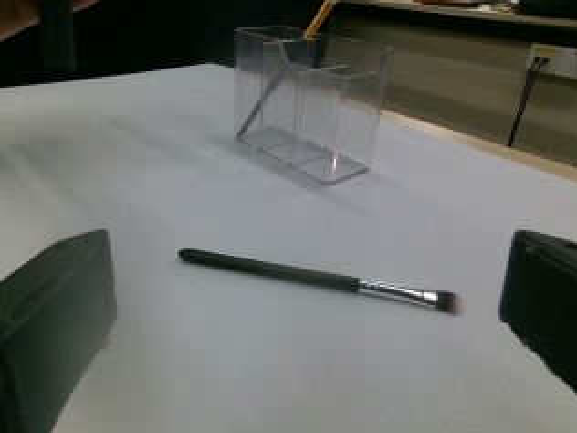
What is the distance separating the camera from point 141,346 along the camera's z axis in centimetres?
17.3

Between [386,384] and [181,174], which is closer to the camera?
[386,384]

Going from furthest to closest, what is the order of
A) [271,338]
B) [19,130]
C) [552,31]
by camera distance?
1. [552,31]
2. [19,130]
3. [271,338]

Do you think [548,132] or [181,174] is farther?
[548,132]

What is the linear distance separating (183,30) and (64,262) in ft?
2.876

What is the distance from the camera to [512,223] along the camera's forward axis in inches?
11.29

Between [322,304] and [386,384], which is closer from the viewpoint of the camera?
[386,384]

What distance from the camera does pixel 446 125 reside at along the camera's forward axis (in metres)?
1.505

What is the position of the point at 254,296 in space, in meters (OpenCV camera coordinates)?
(-0.018, 0.042, 0.205)

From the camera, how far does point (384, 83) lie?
30.6 cm

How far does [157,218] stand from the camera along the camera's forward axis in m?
0.261

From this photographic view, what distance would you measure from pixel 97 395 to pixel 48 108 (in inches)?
15.41

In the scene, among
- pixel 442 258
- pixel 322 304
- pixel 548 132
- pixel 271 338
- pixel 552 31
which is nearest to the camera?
pixel 271 338

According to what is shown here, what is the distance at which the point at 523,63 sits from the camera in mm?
1286

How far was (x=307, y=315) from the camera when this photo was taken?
0.646ft

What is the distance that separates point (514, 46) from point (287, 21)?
731 mm

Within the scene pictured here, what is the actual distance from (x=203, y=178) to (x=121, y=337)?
0.162m

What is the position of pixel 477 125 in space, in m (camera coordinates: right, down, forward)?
(0.671, -0.325, 1.442)

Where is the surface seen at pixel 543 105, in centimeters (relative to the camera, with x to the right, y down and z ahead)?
(81.4, -35.6, 130.4)

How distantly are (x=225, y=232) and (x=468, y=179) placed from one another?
21.6 cm

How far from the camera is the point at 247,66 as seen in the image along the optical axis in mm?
341

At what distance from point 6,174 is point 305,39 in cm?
26.7

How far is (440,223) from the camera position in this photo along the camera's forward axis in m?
0.281
